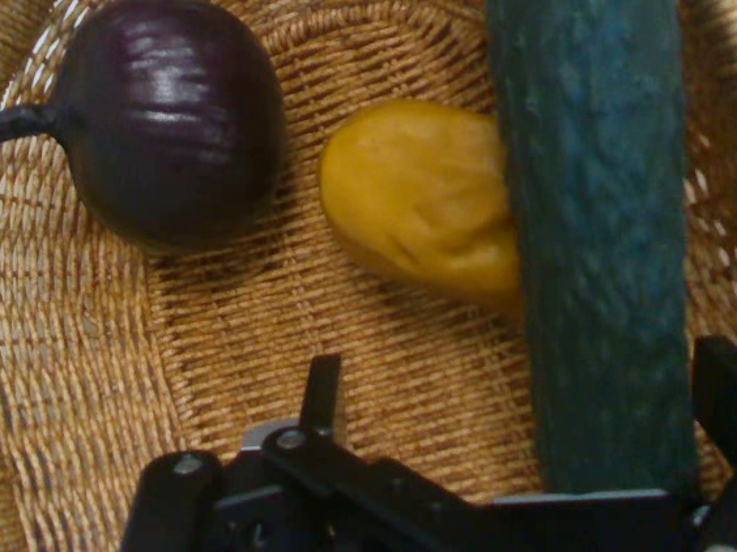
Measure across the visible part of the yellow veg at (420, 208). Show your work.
Physical span ≈ 5.1 cm
Endpoints: (420, 101), (420, 285)
Span in the image = 285 − 101 = 184 px
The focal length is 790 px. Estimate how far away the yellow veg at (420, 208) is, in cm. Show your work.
Distance from the camera = focal length × physical span ÷ span in the image = 790 × 5.1 ÷ 184 = 21.9 cm
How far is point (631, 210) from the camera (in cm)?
16.1
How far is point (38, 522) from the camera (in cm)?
26.2
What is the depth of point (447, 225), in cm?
20.4
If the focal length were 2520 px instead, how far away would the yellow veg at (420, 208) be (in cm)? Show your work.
Distance from the camera = focal length × physical span ÷ span in the image = 2520 × 5.1 ÷ 184 = 69.8 cm
